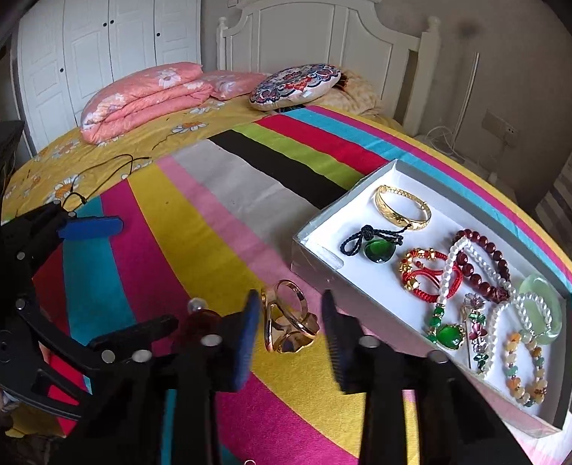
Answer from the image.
In this photo, of point (x=226, y=322) and point (x=196, y=358), the more distant one is point (x=226, y=322).
For point (x=388, y=88) versus point (x=378, y=376), closer to the camera is point (x=378, y=376).
In this image, the depth of point (x=352, y=209) is roughly 189 millimeters.
Along the camera's viewing axis, point (x=172, y=237) is 180 millimeters out.
The camera's distance to point (x=444, y=355) comes out to 62 millimeters.
